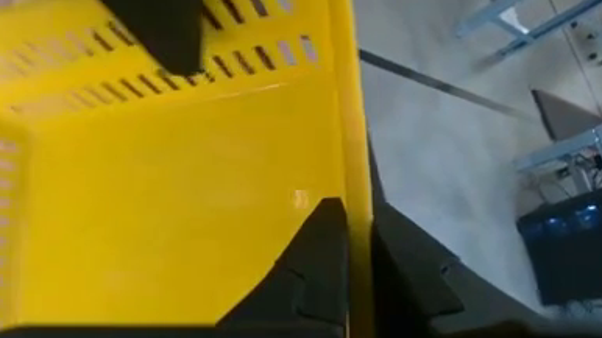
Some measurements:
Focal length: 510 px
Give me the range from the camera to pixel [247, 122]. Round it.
Its depth is about 18 centimetres.
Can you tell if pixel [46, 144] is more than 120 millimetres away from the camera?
Yes
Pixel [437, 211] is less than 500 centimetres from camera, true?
Yes
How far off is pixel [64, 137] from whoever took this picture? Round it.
That's 20 centimetres.
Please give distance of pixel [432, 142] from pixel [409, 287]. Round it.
About 240 centimetres.
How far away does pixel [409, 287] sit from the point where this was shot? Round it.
Roughly 7 centimetres from the viewpoint.
